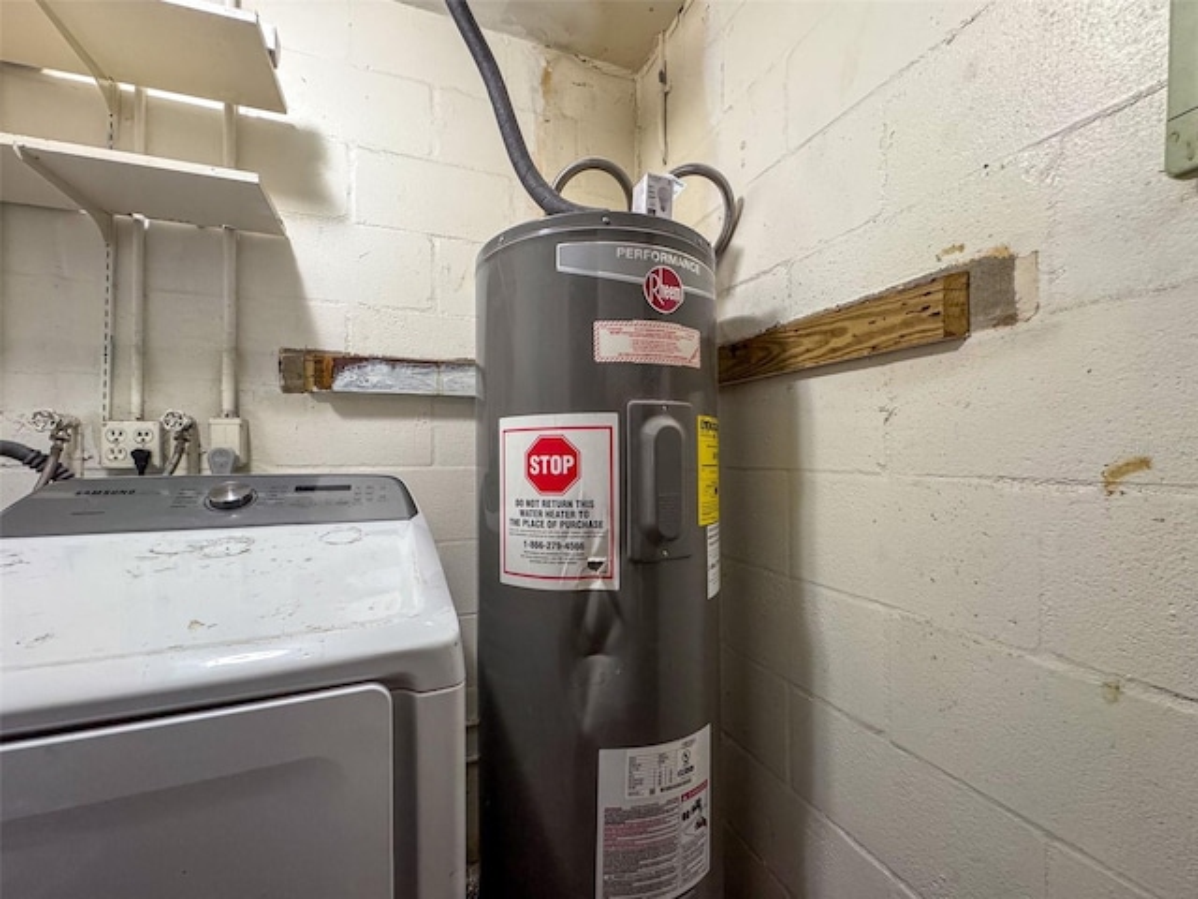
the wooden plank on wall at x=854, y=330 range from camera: 98 centimeters
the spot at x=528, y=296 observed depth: 97 centimeters
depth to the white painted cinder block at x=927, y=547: 89 centimeters
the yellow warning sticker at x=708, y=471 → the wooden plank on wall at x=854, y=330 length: 30 centimeters
